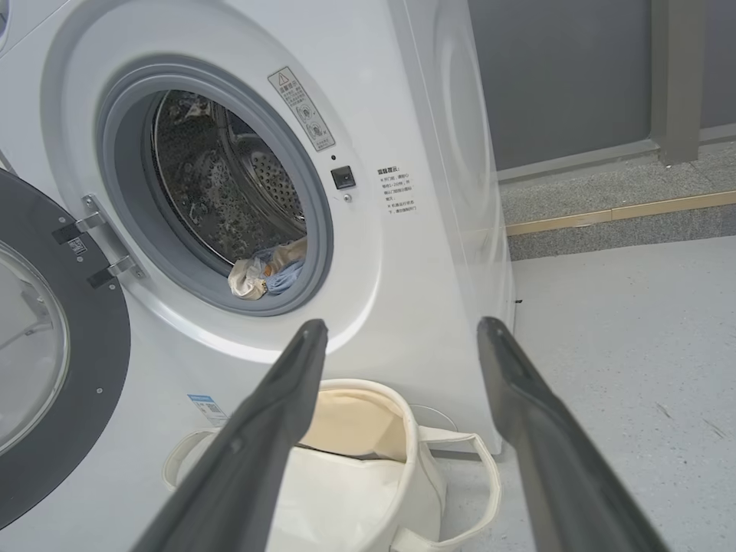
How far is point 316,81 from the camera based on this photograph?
13.81 inches

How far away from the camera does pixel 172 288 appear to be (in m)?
0.635

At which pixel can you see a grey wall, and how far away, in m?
[603,68], 1.028 m

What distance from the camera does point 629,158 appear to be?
3.639ft

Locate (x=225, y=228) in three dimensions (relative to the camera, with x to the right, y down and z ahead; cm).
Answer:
(-26.9, -9.0, 74.1)

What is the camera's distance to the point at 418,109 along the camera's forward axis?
341 millimetres

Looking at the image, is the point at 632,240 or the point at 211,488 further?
the point at 632,240

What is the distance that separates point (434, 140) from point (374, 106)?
0.069m

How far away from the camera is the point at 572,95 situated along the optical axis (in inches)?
42.79

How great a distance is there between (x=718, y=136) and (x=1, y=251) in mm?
1557

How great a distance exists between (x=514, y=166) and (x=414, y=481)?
1.130 m

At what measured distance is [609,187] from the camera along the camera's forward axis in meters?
1.015

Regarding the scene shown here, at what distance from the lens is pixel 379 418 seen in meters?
0.543

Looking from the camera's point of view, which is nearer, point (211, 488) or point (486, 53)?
point (211, 488)

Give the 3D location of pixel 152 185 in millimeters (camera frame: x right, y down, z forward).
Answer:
(-324, -135, 595)

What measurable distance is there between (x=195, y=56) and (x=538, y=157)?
3.646 feet

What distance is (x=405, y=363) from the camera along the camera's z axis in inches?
20.14

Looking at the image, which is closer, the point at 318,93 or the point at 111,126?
the point at 318,93
